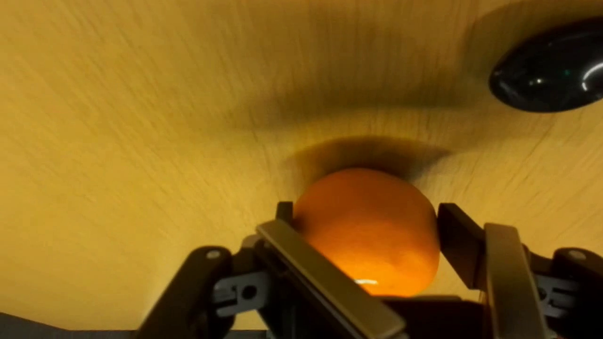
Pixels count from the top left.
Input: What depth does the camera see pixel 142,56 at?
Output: Its depth is about 5.0 in.
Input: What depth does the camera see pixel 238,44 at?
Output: Its depth is about 4.8 in.
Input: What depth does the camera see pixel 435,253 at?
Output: Its depth is about 5.7 in.
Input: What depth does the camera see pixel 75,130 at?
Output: Its depth is about 6.4 in.
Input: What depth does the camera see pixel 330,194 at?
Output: Its depth is about 5.8 in.
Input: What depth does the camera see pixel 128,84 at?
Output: Its depth is about 5.4 in.
